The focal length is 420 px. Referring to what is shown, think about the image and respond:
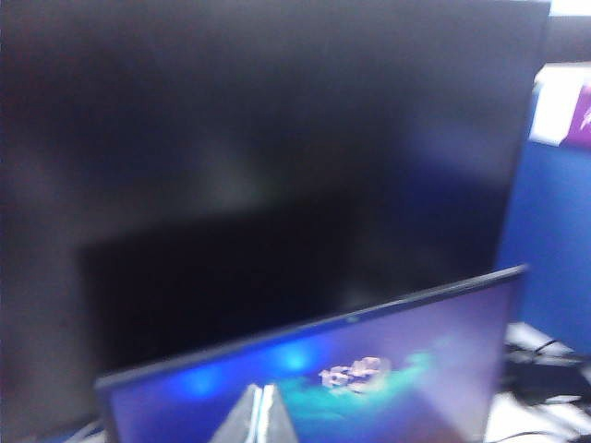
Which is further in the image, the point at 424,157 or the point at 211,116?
the point at 424,157

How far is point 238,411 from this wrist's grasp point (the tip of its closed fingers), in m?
0.011

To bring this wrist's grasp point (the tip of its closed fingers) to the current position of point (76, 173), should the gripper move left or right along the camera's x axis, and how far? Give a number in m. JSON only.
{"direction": "left", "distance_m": 0.149}

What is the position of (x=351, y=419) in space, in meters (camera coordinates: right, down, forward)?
(0.041, 0.167, 0.356)

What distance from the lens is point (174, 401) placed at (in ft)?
0.918

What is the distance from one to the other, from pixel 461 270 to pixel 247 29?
413mm

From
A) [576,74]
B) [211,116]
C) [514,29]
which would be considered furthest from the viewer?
[576,74]

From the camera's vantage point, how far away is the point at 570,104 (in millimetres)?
676

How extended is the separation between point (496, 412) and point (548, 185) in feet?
1.322

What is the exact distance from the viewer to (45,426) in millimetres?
364

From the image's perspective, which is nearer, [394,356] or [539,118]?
[394,356]

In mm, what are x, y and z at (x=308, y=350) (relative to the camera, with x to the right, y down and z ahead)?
(4, 95, 312)

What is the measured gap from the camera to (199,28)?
0.291m

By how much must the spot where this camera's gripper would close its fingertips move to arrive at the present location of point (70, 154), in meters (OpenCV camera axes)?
(-0.149, -0.084, 0.193)

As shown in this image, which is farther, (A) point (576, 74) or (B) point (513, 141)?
(A) point (576, 74)

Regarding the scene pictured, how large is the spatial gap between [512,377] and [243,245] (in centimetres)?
42.7

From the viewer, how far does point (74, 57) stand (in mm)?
265

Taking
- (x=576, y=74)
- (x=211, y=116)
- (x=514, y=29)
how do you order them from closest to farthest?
1. (x=211, y=116)
2. (x=514, y=29)
3. (x=576, y=74)

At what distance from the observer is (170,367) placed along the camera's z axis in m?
0.271

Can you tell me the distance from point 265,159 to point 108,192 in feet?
0.411

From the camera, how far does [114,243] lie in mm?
328

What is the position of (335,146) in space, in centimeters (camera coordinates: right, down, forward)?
(3.0, -7.1, 38.7)

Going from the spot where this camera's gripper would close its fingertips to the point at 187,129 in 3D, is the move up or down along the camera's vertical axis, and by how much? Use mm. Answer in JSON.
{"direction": "up", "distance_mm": 108}

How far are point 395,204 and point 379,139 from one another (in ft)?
0.264

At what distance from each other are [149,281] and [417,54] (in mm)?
315

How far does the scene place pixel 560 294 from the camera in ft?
2.462

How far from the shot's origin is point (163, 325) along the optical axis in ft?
1.245
